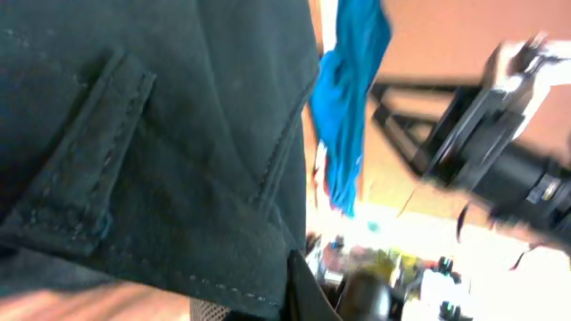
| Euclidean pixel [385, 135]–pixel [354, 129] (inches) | 12.3 |
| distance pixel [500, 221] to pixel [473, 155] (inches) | 2.6 |
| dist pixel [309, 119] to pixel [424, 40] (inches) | 17.6 |
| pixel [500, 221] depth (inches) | 8.7 |
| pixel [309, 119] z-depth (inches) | 18.8 |
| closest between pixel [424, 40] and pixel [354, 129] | pixel [354, 129] |
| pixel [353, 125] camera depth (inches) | 23.3 |
